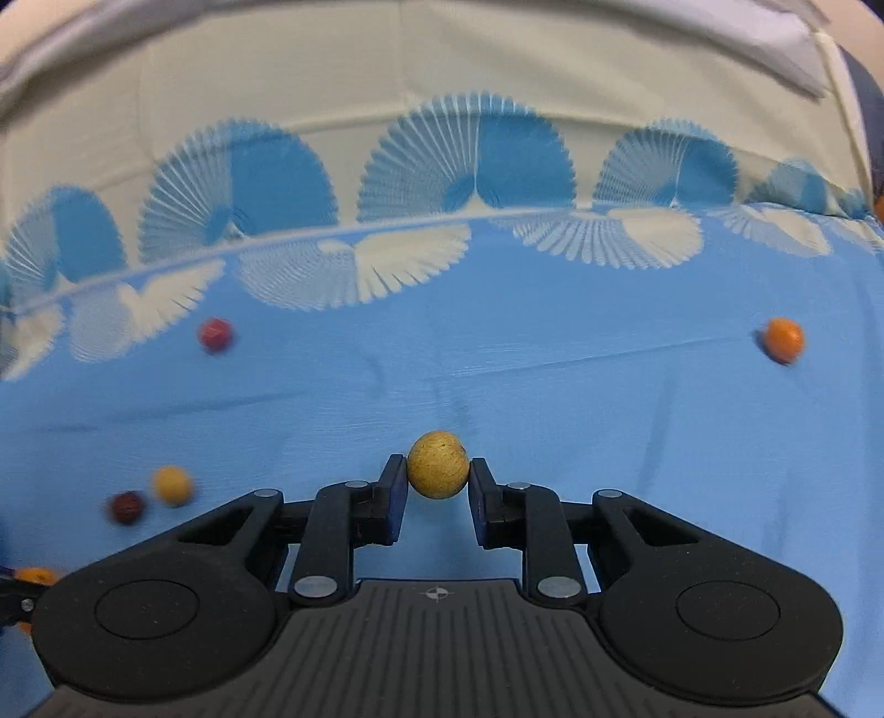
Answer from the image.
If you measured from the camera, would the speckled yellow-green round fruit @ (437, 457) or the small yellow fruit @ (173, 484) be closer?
the speckled yellow-green round fruit
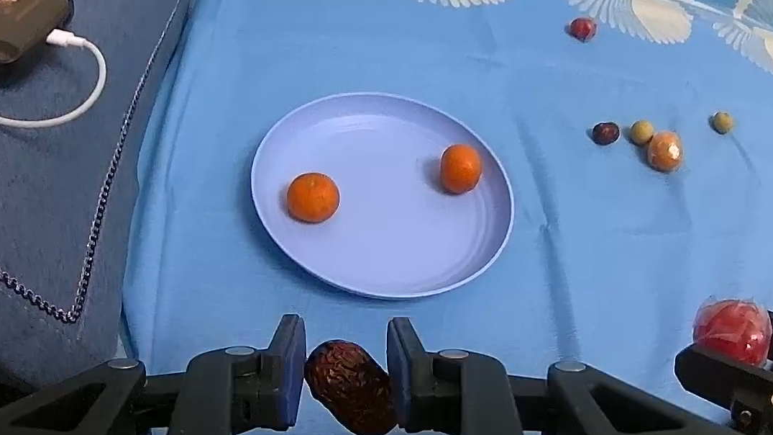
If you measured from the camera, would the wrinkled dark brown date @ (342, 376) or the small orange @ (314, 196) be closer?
the wrinkled dark brown date
